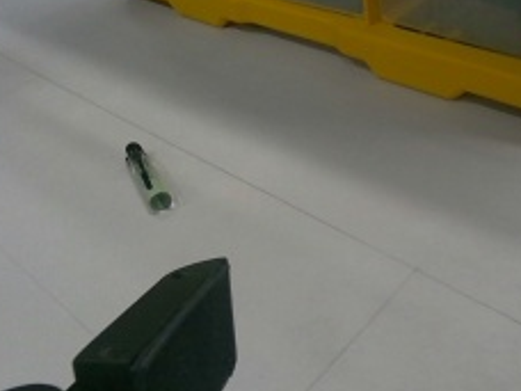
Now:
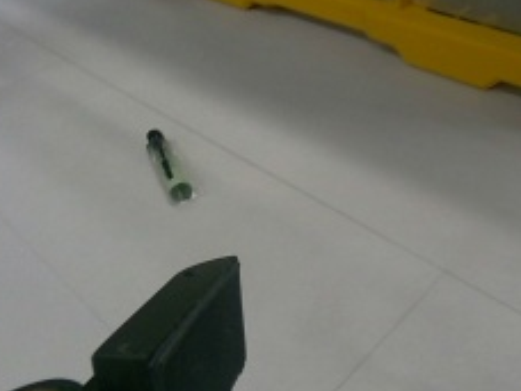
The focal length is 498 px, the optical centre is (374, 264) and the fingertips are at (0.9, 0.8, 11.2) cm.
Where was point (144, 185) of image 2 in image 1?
[124, 196]
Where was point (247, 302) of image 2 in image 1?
[237, 304]
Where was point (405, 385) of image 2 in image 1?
[381, 377]
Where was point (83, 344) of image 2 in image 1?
[64, 349]
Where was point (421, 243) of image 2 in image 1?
[393, 245]
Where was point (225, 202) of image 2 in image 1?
[204, 210]
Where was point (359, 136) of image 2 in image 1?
[333, 145]
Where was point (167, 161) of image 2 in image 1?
[147, 172]
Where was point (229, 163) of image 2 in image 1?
[207, 173]
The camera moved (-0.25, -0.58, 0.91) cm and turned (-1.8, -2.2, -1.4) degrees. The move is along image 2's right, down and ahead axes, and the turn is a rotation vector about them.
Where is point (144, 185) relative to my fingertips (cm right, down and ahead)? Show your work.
Same point in image 1: (124, 196)
Lens distortion: small
With the camera's turn undone = (124, 196) rotated by (1.8, 2.2, 1.4) degrees = (148, 176)
Shift in y = 176 - 185 = -9 px, too small to triangulate
Estimated depth ~ 23.1 cm
Right of the camera = (x - centre x) * depth / focal length = (144 - 374) * 23.1 / 498 = -10.7 cm
Down from the camera = (y - centre y) * depth / focal length = (185 - 264) * 23.1 / 498 = -3.7 cm
From the fingertips = (right, down, depth) - fingertips = (-10.7, -3.7, 23.1) - (0.9, 0.8, 11.2) = (-11.6, -4.5, 11.9) cm
Between the fingers? no
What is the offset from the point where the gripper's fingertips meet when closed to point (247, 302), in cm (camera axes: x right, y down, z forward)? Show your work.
Same point in image 1: (237, 304)
Lens distortion: small
With the camera's turn undone = (237, 304) rotated by (1.8, 2.2, 1.4) degrees = (257, 285)
Shift in y = 285 - 302 = -17 px
Pixels from centre = 285 - 264 = 21 px
Depth = (focal length * move down - pixels from centre * move ahead) / shift = (498 * (-0.58) - 21 * 0.91) / (-17) = (-288.84 - 19.11) / (-17) = -307.95 / (-17) = 18.1 cm
Right of the camera = (x - centre x) * depth / focal length = (247 - 374) * 18.1 / 498 = -4.6 cm
Down from the camera = (y - centre y) * depth / focal length = (302 - 264) * 18.1 / 498 = 1.4 cm
From the fingertips = (right, down, depth) - fingertips = (-4.6, 1.4, 18.1) - (0.9, 0.8, 11.2) = (-5.5, 0.6, 6.9) cm
Between the fingers? no
